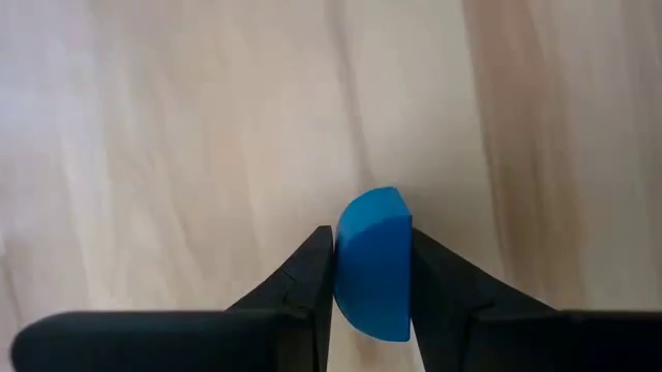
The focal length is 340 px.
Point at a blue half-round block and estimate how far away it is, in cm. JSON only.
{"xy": [373, 243], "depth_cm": 9.0}
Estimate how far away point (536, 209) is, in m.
0.114
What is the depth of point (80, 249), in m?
0.158
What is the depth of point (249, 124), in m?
0.135
